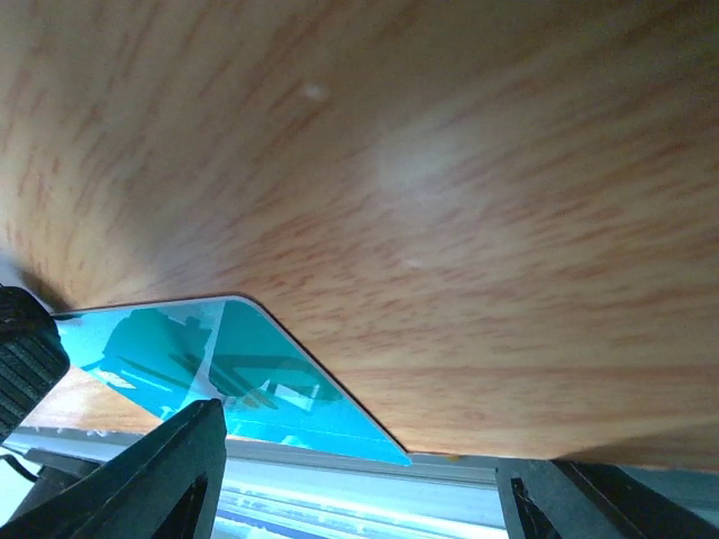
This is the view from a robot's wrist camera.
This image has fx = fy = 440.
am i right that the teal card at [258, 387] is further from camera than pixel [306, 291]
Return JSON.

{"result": true}

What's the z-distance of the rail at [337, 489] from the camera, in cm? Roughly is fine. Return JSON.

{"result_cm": 14}

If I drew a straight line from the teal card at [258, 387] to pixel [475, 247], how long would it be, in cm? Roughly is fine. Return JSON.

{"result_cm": 6}

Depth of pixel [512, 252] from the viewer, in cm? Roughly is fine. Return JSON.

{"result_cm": 4}

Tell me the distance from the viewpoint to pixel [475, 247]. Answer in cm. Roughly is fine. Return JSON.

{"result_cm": 4}

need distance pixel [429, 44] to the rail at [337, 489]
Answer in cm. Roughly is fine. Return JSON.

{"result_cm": 14}

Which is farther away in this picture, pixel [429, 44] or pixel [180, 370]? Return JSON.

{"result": "pixel [180, 370]"}

